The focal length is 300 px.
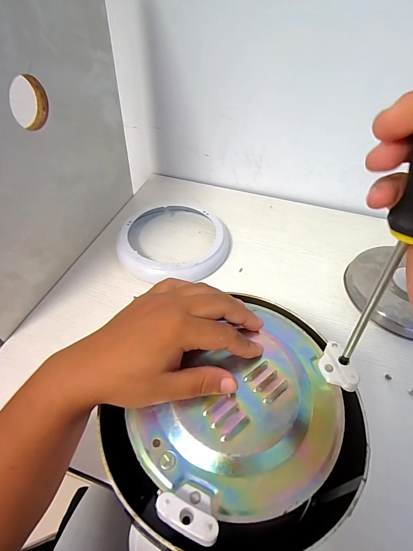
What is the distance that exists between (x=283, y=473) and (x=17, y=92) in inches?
18.25

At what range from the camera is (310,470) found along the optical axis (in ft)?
0.62

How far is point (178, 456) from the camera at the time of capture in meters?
0.20

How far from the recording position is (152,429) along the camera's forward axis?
206 mm

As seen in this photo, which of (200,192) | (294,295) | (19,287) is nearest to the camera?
(19,287)

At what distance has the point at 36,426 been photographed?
0.655 ft

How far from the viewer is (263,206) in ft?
2.19

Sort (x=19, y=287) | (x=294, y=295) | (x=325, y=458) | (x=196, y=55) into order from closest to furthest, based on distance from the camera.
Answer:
(x=325, y=458)
(x=19, y=287)
(x=294, y=295)
(x=196, y=55)

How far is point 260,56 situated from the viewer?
54.5 cm

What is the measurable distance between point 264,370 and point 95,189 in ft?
1.51

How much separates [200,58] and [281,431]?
621 mm

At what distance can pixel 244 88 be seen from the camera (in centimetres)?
57.5

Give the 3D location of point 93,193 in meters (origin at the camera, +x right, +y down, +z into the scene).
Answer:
(-0.205, -0.148, 0.545)

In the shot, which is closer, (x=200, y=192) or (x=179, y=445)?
(x=179, y=445)

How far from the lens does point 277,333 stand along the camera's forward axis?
26.0 centimetres

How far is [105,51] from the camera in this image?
1.549 feet

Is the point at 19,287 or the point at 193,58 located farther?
the point at 193,58

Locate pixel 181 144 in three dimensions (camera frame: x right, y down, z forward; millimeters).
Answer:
(-58, -299, 690)

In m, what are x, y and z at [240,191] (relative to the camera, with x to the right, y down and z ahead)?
(0.082, -0.201, 0.722)

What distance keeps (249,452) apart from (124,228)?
45.4 centimetres

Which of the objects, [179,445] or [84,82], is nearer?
[179,445]

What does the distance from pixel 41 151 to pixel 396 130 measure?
0.43 meters

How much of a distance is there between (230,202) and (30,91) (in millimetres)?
417
